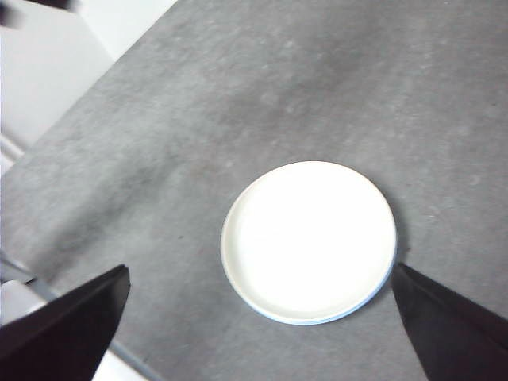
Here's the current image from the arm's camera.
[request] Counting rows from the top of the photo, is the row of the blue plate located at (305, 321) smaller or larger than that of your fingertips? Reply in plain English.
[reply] The row number is larger for the blue plate located at (305, 321).
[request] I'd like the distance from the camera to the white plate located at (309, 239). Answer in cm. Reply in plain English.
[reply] From the look of it, the white plate located at (309, 239) is 44.1 centimeters from the camera.
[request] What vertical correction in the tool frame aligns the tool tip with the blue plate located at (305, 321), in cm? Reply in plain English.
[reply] The tool-frame vertical offset from the gripper line to the blue plate located at (305, 321) comes out to 19.2 centimeters down.
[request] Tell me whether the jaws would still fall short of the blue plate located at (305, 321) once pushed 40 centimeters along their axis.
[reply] nope
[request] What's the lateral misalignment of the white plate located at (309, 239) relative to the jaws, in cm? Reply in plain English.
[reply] The lateral move that lines the hand up with the white plate located at (309, 239) is 6.0 centimeters to the right.
